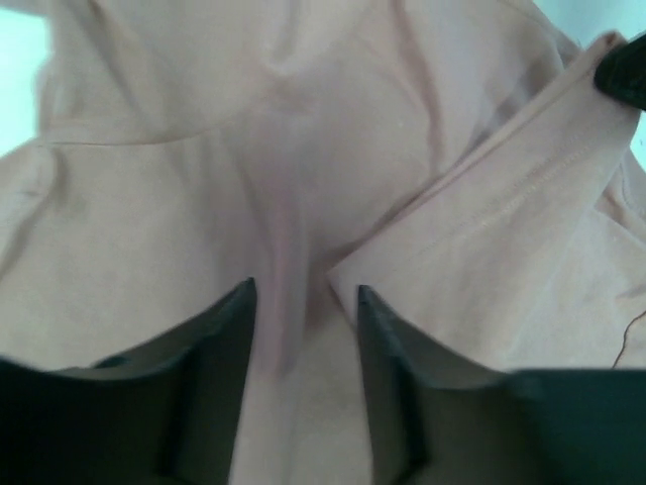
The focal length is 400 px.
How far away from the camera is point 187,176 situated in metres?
0.169

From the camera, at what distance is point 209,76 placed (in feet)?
0.568

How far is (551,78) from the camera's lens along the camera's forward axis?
0.224 meters

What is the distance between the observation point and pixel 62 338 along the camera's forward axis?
0.517 feet

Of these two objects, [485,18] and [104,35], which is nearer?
[104,35]

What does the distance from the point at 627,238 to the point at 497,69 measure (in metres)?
0.129

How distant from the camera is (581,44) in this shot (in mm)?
235

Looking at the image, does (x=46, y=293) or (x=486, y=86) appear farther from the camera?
(x=486, y=86)

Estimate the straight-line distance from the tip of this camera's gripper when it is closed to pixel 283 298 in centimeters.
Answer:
3.2

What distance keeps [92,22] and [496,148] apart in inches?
7.75

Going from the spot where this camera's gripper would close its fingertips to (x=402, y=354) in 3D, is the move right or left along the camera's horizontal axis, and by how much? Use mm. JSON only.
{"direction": "right", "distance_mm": 23}

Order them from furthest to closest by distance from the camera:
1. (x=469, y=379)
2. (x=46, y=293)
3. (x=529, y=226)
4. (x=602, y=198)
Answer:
(x=602, y=198), (x=529, y=226), (x=46, y=293), (x=469, y=379)

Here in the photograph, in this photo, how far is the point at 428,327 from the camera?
0.199 metres

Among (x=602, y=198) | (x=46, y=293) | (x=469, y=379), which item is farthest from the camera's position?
(x=602, y=198)

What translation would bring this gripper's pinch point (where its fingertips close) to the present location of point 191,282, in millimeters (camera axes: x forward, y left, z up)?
(22, 51, 2)

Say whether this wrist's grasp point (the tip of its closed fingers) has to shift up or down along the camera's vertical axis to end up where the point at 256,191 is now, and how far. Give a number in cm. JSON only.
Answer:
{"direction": "up", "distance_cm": 4.2}

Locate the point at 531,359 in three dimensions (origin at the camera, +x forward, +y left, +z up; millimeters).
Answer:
(215, -115, -62)

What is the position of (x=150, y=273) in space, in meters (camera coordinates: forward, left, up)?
(0.167, 0.072, -0.012)

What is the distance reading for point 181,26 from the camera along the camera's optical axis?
0.560 ft

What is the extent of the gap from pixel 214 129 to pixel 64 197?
6.7cm

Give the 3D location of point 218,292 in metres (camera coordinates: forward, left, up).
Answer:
(0.174, 0.045, -0.021)

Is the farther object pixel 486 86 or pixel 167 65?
pixel 486 86

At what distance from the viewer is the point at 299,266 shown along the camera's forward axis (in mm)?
180

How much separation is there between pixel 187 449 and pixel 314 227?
11.8cm

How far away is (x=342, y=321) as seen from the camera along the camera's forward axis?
0.619ft

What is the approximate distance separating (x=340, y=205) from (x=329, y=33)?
0.083 metres

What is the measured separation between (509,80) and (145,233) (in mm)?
203
